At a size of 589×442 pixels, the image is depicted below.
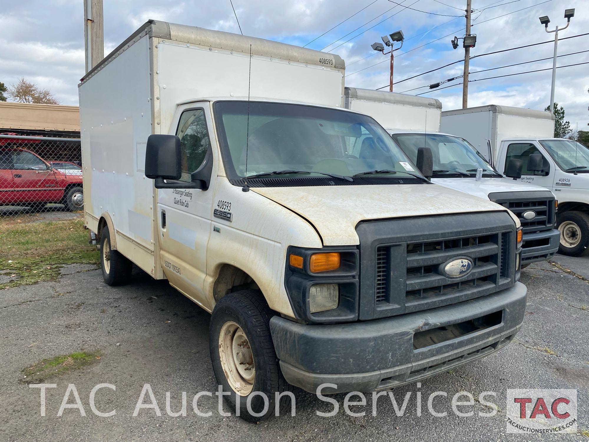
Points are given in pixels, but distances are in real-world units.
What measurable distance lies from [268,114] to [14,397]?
2.89m

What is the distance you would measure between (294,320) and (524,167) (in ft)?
26.3

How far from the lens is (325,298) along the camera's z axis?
2.57m

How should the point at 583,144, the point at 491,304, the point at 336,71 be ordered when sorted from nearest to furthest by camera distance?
1. the point at 491,304
2. the point at 336,71
3. the point at 583,144

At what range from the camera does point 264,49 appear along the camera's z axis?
4.84 meters

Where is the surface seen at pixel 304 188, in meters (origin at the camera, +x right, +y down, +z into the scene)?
(0.07, -0.23, 3.18)

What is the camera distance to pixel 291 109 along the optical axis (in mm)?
3949

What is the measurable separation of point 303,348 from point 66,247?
303 inches

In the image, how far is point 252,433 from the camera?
294 cm

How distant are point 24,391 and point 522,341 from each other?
4444mm

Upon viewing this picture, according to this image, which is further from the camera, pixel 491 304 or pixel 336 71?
pixel 336 71

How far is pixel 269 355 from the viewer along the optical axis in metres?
2.74

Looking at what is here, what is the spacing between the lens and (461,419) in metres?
3.15

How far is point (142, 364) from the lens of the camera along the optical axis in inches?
153

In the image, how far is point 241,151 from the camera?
3.49 meters

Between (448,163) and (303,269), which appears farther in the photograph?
(448,163)

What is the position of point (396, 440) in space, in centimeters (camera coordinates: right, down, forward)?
(65, 141, 290)

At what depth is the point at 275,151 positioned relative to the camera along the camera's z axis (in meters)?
3.57

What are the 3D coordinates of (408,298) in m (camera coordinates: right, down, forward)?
(0.68, 0.47, 2.72)

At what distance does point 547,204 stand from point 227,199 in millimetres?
5139

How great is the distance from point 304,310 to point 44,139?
1121 cm

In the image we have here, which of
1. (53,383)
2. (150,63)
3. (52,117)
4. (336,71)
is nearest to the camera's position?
(53,383)

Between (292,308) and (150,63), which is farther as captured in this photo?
(150,63)
